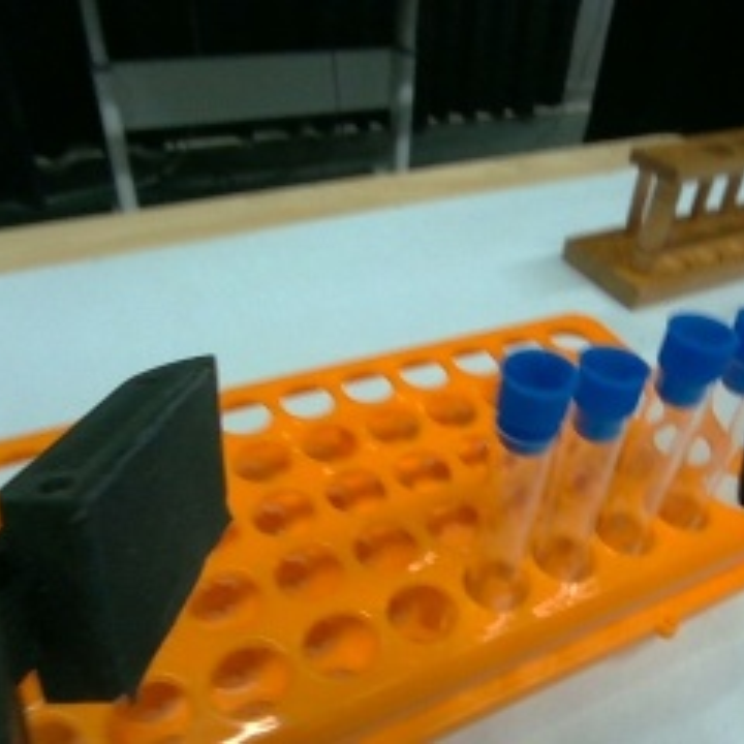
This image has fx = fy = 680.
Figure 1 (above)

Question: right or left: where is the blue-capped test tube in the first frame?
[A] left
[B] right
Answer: [B]

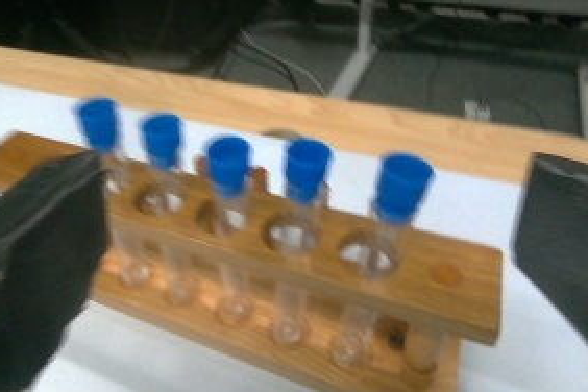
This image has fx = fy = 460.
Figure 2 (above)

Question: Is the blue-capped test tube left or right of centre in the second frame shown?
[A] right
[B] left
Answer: [B]

